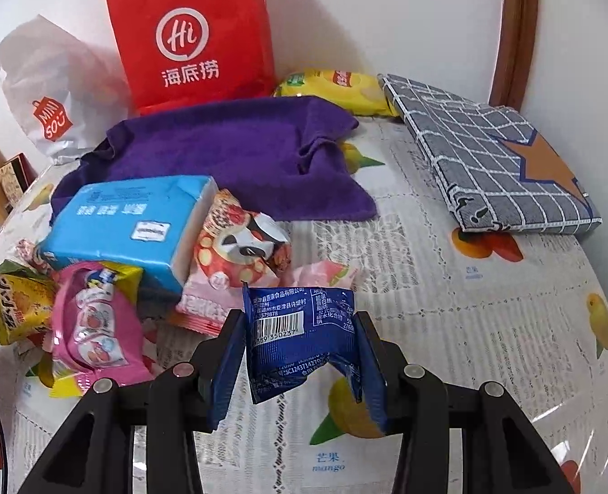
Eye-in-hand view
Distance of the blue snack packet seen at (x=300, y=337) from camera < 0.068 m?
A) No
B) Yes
A)
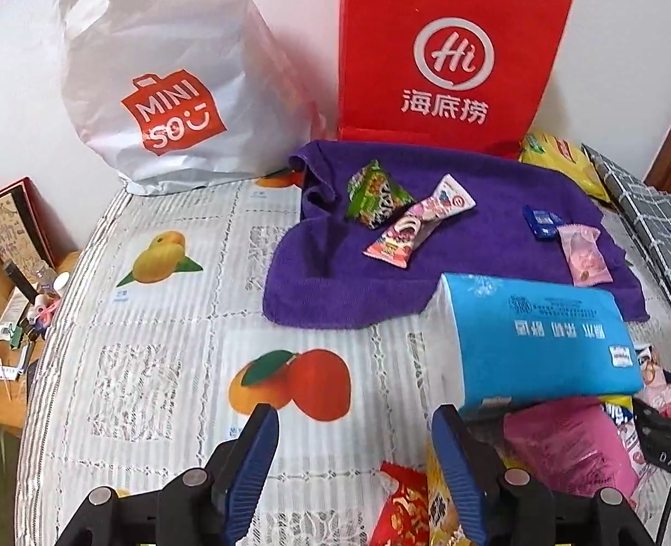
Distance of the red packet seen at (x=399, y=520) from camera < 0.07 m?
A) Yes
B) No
B)
